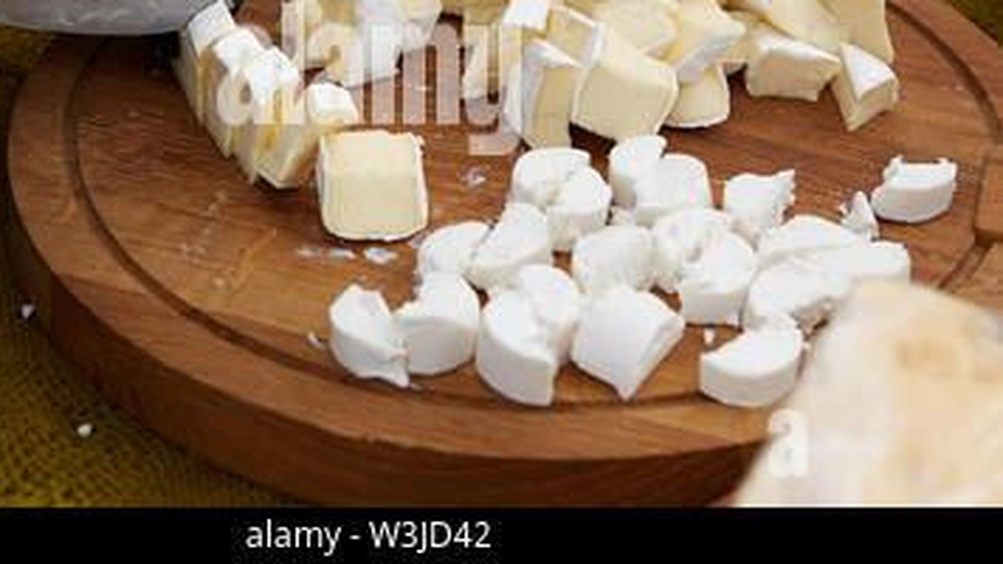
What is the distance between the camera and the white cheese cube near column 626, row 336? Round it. Roughly 25 inches
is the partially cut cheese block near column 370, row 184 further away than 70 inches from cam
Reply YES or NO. NO
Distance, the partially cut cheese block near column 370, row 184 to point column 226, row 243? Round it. Roughly 2 inches
